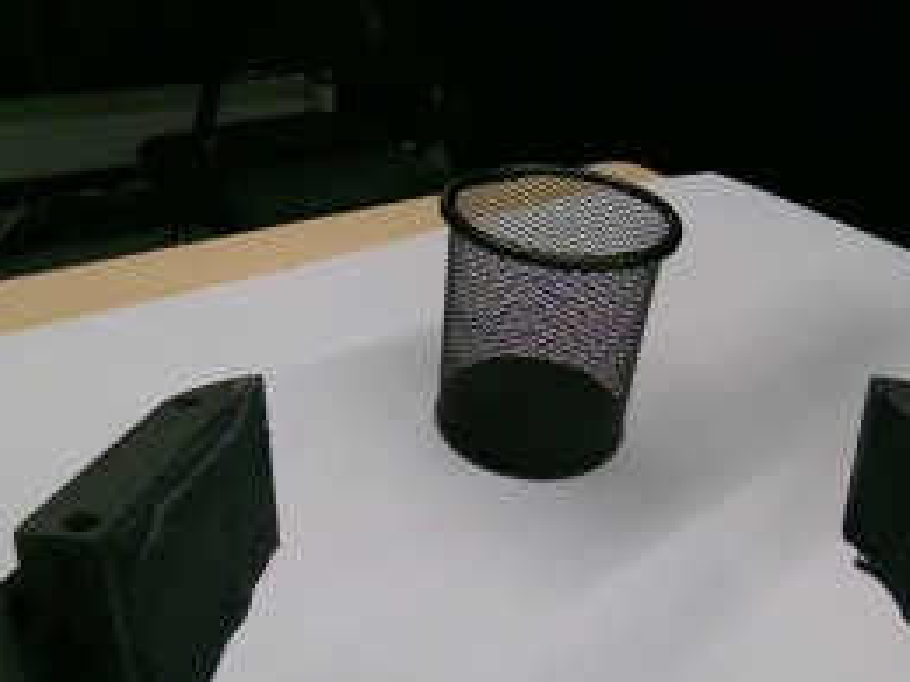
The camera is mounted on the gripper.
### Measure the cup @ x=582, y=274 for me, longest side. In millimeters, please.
124

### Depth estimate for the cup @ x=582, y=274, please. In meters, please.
0.250

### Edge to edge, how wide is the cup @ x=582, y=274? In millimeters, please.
73

